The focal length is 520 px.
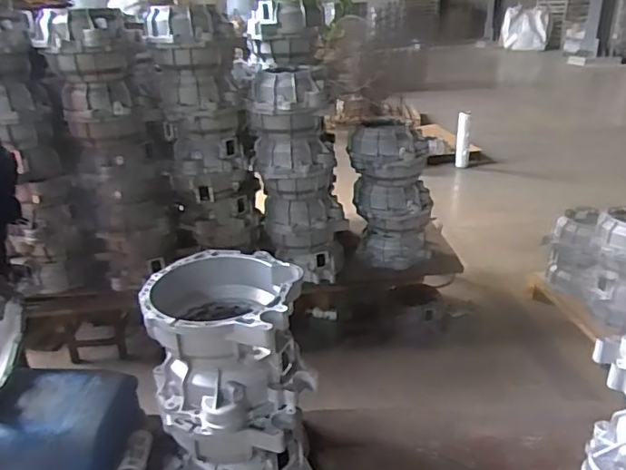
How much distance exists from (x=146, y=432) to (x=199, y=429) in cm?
33.7

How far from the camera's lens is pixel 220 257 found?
134.5 cm

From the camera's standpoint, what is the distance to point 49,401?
50.21 inches

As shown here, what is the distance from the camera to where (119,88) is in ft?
6.538

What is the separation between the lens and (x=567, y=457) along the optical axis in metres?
1.310

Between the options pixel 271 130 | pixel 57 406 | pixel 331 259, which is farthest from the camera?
pixel 331 259

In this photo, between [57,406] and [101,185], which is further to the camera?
[101,185]

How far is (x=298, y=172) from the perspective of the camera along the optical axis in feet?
6.966

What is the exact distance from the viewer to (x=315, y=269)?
232.1cm

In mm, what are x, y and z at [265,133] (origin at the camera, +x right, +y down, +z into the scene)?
(-197, -418, 2169)

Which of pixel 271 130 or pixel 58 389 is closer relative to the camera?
pixel 58 389

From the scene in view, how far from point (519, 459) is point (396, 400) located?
0.498m

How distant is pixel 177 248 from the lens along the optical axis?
2376 mm

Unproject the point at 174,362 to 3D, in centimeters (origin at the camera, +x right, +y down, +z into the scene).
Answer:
(-30.7, 28.3, 116.5)

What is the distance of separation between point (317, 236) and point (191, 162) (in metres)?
0.616

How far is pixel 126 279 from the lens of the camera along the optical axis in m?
2.352

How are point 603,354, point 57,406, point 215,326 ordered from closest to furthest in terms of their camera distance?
point 603,354 < point 215,326 < point 57,406

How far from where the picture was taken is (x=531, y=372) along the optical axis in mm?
2203

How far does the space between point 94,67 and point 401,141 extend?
49.32 inches

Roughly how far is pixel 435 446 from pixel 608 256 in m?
1.516

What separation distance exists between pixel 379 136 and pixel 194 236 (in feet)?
3.095

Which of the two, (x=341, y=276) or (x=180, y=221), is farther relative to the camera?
(x=341, y=276)

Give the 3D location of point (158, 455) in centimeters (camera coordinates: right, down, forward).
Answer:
(-38.1, 54.4, 129.3)
